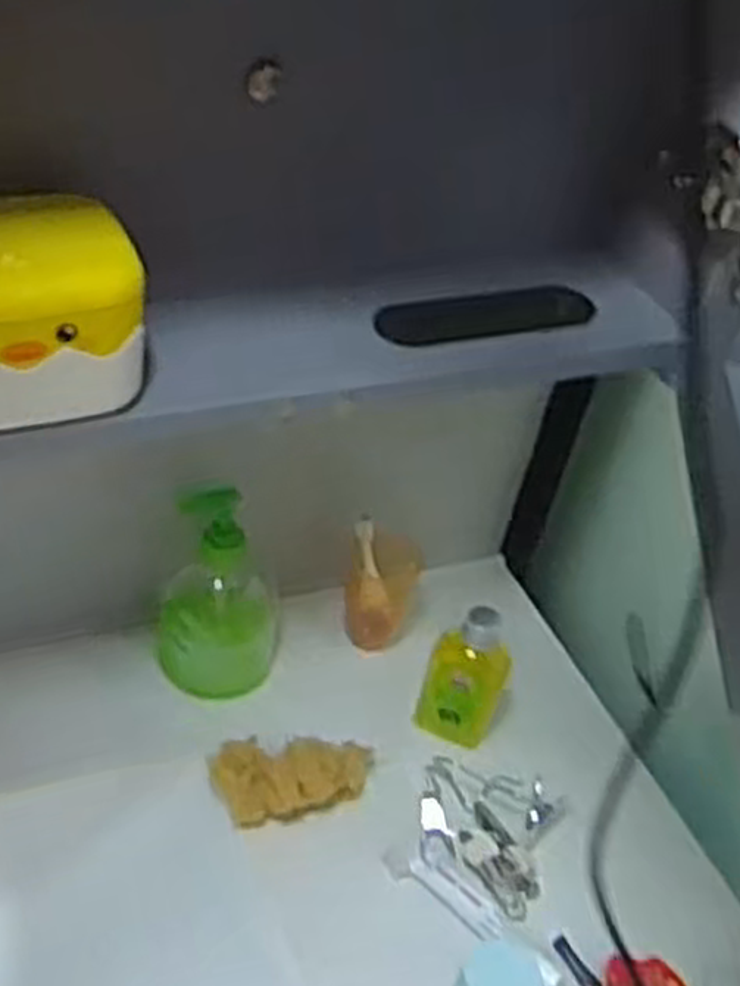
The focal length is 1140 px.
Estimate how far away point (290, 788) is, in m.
0.74
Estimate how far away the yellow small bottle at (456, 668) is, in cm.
79.2
